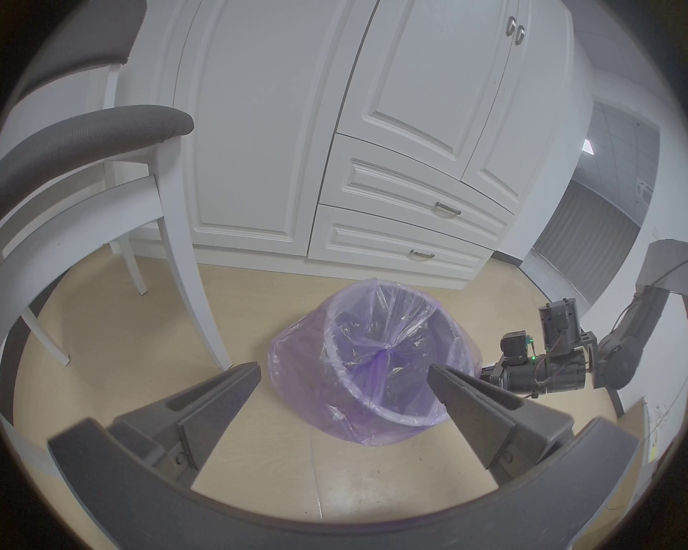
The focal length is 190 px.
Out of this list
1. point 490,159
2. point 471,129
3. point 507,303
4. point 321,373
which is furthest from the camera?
point 507,303

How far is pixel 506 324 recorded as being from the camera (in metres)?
0.757

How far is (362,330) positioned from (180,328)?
0.442 meters

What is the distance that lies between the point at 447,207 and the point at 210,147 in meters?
0.670

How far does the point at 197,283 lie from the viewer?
197mm

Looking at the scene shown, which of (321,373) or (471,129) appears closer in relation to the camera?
(321,373)

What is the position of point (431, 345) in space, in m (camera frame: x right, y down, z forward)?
(0.153, 0.119, 0.291)

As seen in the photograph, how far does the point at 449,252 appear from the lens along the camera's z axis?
667 mm

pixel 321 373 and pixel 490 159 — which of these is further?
pixel 490 159

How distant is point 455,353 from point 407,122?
1.679ft

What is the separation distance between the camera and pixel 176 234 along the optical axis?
0.475 feet

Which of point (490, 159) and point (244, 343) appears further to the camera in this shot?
point (490, 159)

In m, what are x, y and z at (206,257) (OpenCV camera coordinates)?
(-0.454, -0.060, 0.527)

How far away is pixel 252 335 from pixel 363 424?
353mm

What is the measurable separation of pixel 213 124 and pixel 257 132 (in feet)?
0.363

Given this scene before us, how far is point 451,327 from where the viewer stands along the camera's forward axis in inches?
11.11

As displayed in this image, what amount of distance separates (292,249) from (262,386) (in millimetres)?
384

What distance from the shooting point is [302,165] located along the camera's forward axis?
1.320 feet

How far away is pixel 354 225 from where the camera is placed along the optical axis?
0.537 metres

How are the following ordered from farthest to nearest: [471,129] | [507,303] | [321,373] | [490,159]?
[507,303] > [490,159] > [471,129] > [321,373]

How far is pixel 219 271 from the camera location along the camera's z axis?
54.4 centimetres

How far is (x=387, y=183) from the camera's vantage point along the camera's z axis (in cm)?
46.3

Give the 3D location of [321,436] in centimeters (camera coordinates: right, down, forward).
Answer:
(-4.3, 31.4, 29.1)
